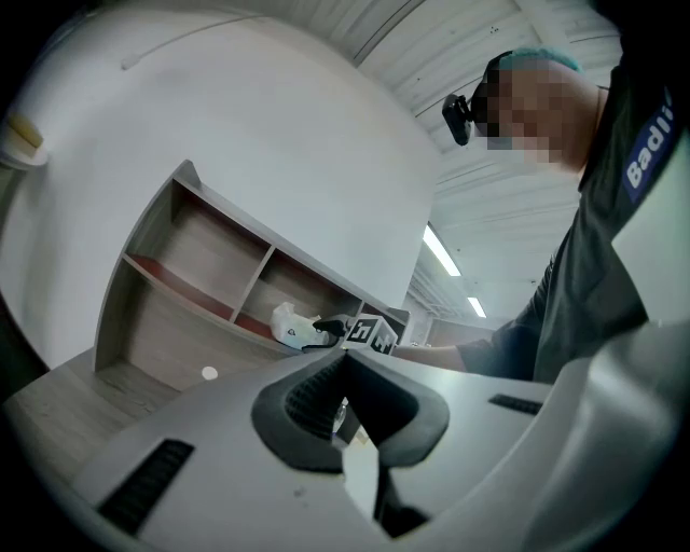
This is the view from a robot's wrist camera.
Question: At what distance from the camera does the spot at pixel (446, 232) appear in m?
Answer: 2.265

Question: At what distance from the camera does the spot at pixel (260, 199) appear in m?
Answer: 0.469

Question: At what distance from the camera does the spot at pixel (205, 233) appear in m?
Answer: 0.379

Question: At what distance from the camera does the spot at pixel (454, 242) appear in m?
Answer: 2.357

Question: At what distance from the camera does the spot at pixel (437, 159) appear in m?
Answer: 1.149

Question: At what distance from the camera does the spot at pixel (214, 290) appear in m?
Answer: 0.392

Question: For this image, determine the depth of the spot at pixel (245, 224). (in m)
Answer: 0.339

